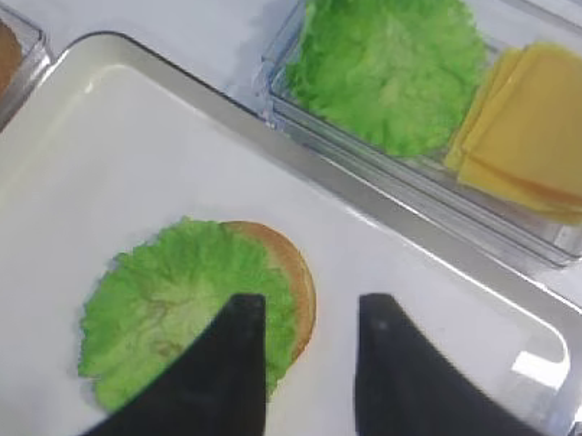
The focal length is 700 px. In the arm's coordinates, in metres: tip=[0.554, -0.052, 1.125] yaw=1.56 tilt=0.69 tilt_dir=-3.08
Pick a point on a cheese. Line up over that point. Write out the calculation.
Cheese: at (576, 129)
Going straight down, the gripper lands at: (337, 400)
Gap right in the image ~ 0.131 m
Gap up in the image ~ 0.139 m
Image right, in the arm's axes = (cos(yaw), sin(yaw)) = (cos(1.56), sin(1.56)) = (0.011, 1.000)
Image up, in the arm's axes = (-sin(yaw), cos(yaw)) = (-1.000, 0.011)
Move = gap right * image right + gap up * image up = 0.131 * (0.011, 1.000) + 0.139 * (-1.000, 0.011) = (-0.138, 0.133) m
Goal = tip + move = (0.554, -0.052) + (-0.138, 0.133) = (0.416, 0.081) m
Length of the move = sqrt((-0.138)**2 + 0.133**2) = 0.192 m
Already lined up (within 0.02 m)? 0.192 >= 0.02, so no
